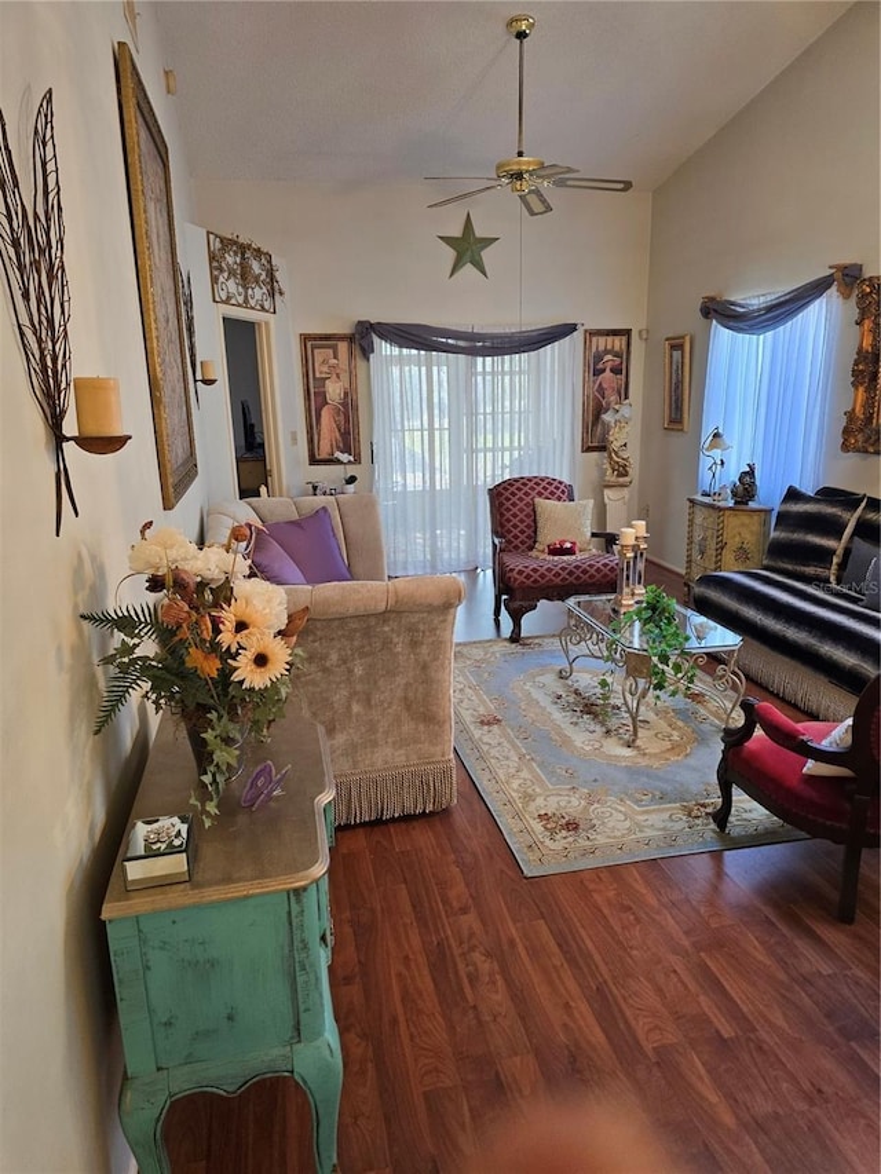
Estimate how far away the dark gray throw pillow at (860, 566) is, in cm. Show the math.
Opposite edges: (876, 543), (861, 596)
Physical span ≈ 30.4 cm
Span in pixels = √((876 − 861)² + (596 − 543)²) = 55 px
Focal length ≈ 740 px
Distance = focal length × physical span / span in pixels = 740 × 30.4 / 55 = 409.0 cm
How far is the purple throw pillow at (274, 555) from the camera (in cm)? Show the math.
Opposite edges: (251, 524), (302, 585)
Physical span ≈ 35.3 cm
Span in pixels = √((302 − 251)² + (585 − 524)²) = 80 px
Distance = focal length × physical span / span in pixels = 740 × 35.3 / 80 = 326.5 cm
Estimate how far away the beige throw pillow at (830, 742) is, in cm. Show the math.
Opposite edges: (848, 717), (848, 777)
Physical span ≈ 19.1 cm
Span in pixels = 777 − 717 = 60 px
Distance = focal length × physical span / span in pixels = 740 × 19.1 / 60 = 235.6 cm
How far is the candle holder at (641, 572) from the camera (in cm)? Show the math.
Opposite edges: (641, 536), (639, 602)
Physical span ≈ 35.9 cm
Span in pixels = √((641 − 639)² + (602 − 536)²) = 66 px
Distance = focal length × physical span / span in pixels = 740 × 35.9 / 66 = 402.5 cm
